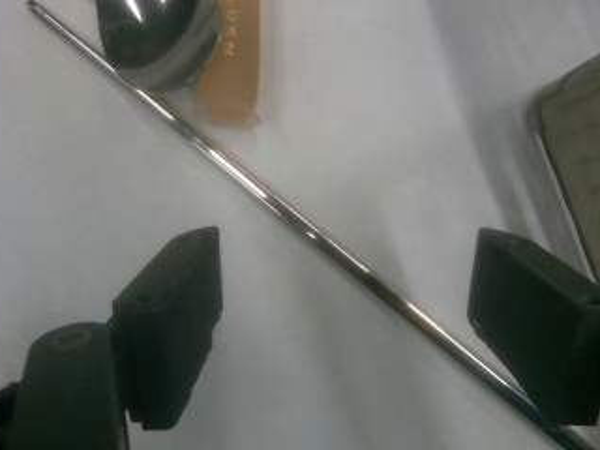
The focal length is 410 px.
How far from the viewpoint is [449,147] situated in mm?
140

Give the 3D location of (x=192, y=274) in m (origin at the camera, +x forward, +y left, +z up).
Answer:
(0.080, 0.021, -0.010)

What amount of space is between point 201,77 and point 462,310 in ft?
0.374

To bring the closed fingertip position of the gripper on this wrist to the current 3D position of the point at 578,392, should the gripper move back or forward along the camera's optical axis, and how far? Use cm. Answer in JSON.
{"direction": "back", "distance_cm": 4.4}

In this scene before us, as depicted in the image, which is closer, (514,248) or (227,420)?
(514,248)

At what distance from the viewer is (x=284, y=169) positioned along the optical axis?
5.41 inches

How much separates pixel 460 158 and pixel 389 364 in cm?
7.5

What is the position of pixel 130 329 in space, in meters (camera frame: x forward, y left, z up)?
(0.065, 0.027, -0.017)

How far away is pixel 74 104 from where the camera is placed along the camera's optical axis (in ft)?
0.441

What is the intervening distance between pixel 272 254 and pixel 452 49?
9.5 centimetres

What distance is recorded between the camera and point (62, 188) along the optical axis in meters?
0.133

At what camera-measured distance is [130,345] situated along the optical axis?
0.066m

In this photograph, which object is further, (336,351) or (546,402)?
(336,351)

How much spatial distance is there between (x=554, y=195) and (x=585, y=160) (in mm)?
20

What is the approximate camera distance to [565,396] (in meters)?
0.069

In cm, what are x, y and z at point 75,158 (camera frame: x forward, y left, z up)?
(13.4, 7.3, 2.2)

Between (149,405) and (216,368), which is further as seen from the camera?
(216,368)

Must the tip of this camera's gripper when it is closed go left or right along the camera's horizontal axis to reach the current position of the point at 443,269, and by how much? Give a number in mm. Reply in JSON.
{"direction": "right", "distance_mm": 38}

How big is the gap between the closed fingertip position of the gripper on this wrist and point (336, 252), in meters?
0.025

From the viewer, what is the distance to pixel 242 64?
12.4 cm

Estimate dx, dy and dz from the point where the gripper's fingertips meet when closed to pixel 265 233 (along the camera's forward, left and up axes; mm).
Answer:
(24, 23, 4)

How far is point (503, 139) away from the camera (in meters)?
0.141

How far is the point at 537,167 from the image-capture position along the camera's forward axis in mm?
142

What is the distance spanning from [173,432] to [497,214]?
0.131m

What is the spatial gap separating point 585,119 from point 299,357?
0.379ft
